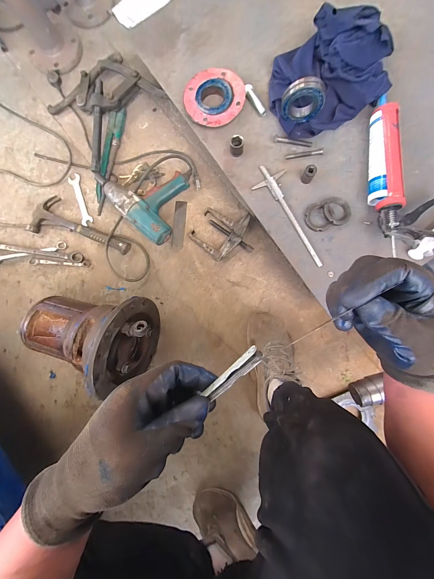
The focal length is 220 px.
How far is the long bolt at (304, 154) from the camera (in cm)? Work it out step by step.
Opposite edges: (285, 157), (323, 151)
True size parallel to the image plane ≈ 9.9 cm
Size in the image = √((323 − 285)² + (157 − 151)²) = 38 px
Distance from the camera = focal length × true size ÷ size in the image = 220 × 9.9 ÷ 38 = 57.3 cm
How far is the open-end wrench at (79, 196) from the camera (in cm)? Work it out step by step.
Opposite edges: (73, 175), (88, 224)
True size parallel to the image plane ≈ 16.5 cm
Size in the image = √((88 − 73)² + (224 − 175)²) = 51 px
Distance from the camera = focal length × true size ÷ size in the image = 220 × 16.5 ÷ 51 = 71.2 cm
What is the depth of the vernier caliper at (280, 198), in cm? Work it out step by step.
Opposite edges: (254, 185), (322, 265)
True size parallel to the image plane ≈ 26.4 cm
Size in the image = √((322 − 254)² + (265 − 185)²) = 105 px
Distance from the camera = focal length × true size ÷ size in the image = 220 × 26.4 ÷ 105 = 55.3 cm
